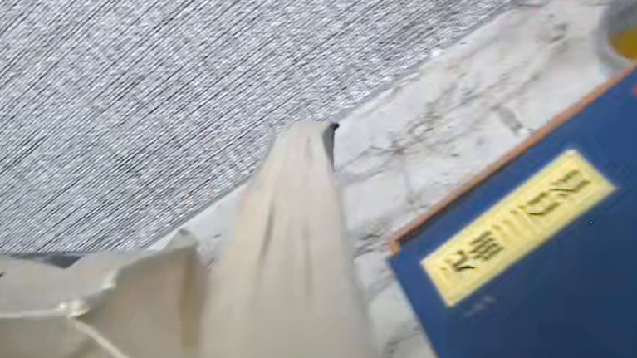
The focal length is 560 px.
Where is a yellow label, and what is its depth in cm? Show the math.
Pixel: (571, 184)
Edges: (436, 286), (594, 167)
Apparent span = √((594 - 436)² + (286 - 167)²) = 198 px
True span ≈ 9.5 cm
Depth = focal length · true span / apparent span = 560 · 9.5 / 198 = 26.9 cm
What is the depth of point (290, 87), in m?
0.625
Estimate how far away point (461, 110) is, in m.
0.526
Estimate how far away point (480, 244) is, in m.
0.294
